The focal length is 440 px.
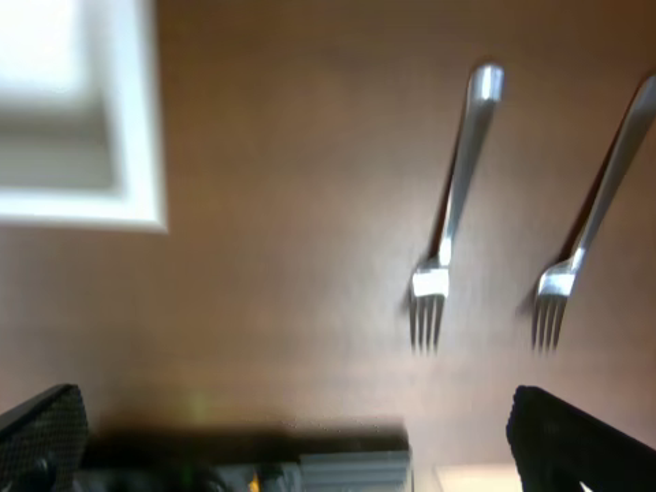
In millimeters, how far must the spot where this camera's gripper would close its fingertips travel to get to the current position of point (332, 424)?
333

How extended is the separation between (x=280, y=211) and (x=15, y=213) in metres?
0.146

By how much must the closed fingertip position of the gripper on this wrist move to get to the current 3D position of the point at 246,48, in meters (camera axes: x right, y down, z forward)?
(-0.035, -0.138, 0.135)

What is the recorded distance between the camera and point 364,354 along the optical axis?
359 mm

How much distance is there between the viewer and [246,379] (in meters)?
0.362

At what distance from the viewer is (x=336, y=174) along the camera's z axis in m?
0.273

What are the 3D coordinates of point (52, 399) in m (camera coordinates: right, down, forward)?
(-0.052, 0.029, 0.080)

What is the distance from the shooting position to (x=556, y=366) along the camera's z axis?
38.9 centimetres

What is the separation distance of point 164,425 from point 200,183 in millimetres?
239

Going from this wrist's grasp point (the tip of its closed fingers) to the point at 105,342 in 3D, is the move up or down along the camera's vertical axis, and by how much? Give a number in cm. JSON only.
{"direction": "down", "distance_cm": 3.9}

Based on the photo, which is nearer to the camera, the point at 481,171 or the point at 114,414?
the point at 481,171

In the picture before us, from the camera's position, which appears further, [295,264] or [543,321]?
[543,321]

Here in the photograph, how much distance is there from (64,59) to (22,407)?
0.696 feet

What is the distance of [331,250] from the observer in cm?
30.3

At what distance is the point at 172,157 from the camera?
0.256 meters

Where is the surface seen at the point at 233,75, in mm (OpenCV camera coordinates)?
(-52, -92, 236)

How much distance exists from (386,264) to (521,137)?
11.5cm

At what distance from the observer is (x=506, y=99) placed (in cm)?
26.0

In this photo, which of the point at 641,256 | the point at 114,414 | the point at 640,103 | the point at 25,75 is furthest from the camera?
the point at 114,414

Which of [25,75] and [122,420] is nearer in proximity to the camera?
[25,75]

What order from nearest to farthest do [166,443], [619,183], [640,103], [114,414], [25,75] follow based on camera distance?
[25,75] → [640,103] → [619,183] → [114,414] → [166,443]

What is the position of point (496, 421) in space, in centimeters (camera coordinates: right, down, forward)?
(15.6, 16.3, 42.3)

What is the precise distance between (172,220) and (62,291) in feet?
0.336

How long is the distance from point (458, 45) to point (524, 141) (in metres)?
0.073

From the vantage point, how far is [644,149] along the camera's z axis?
28.7 centimetres

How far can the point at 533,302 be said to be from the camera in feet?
1.140

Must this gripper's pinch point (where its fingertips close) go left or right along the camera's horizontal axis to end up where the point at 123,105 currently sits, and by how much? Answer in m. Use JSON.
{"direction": "left", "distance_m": 0.083}
